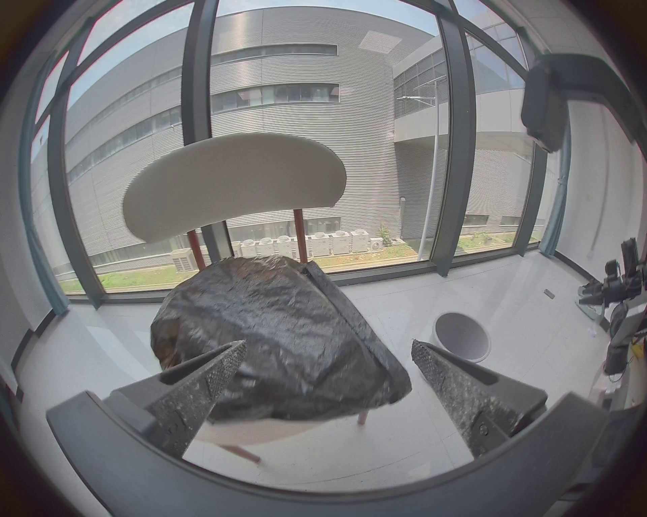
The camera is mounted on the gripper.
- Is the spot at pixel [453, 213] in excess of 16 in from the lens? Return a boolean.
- true
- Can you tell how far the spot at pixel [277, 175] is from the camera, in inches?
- Maybe 12.4 in.
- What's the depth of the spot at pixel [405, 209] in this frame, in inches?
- Depth: 39.9 in.
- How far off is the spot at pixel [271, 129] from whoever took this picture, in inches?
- About 26.7 in from the camera.
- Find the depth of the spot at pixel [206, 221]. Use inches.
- Roughly 12.9 in from the viewpoint.
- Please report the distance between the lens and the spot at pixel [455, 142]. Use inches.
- Depth: 31.7 in.
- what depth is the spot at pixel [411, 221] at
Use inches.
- It's roughly 41.7 in from the lens.
